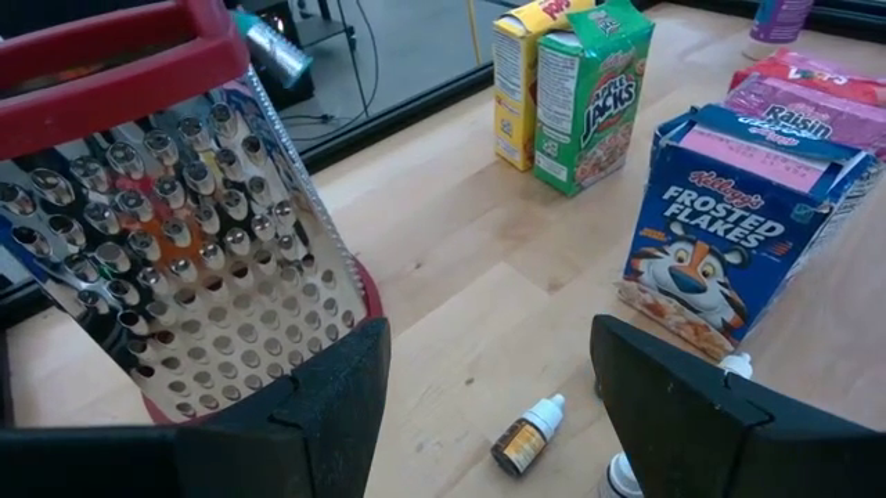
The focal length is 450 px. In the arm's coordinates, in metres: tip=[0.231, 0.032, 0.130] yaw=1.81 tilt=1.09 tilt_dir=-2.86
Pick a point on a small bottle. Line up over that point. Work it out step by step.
Small bottle: pixel (521, 443)
Where the gripper would land: (489, 496)
Offset right in the image ≈ 0.017 m
Offset up in the image ≈ 0.020 m
Image right, in the arm's axes = (cos(yaw), sin(yaw)) = (cos(1.81), sin(1.81)) = (-0.237, 0.972)
Image up, in the arm's axes = (-sin(yaw), cos(yaw)) = (-0.972, -0.237)
Move = offset right · image right + offset up · image up = 0.017 · (-0.237, 0.972) + 0.020 · (-0.972, -0.237) = (-0.023, 0.012) m
New position = tip + move = (0.231, 0.032) + (-0.023, 0.012) = (0.208, 0.044) m
Distance to move = √((-0.023)² + 0.012²) = 0.026 m
Lined up before moving (within 0.02 m)? 0.026 ≥ 0.02, so no
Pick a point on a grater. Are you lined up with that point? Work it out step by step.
Grater: pixel (164, 213)
Where the gripper would land: (489, 496)
Offset right in the image ≈ -0.125 m
Offset up in the image ≈ 0.072 m
Image right, in the arm's axes = (cos(yaw), sin(yaw)) = (cos(1.81), sin(1.81)) = (-0.237, 0.972)
Image up, in the arm's axes = (-sin(yaw), cos(yaw)) = (-0.972, -0.237)
Move = offset right · image right + offset up · image up = -0.125 · (-0.237, 0.972) + 0.072 · (-0.972, -0.237) = (-0.040, -0.139) m
New position = tip + move = (0.231, 0.032) + (-0.040, -0.139) = (0.191, -0.107) m
Distance to move = √((-0.040)² + (-0.139)²) = 0.145 m
Lined up (within 0.02 m)? 0.145 ≥ 0.02, so no
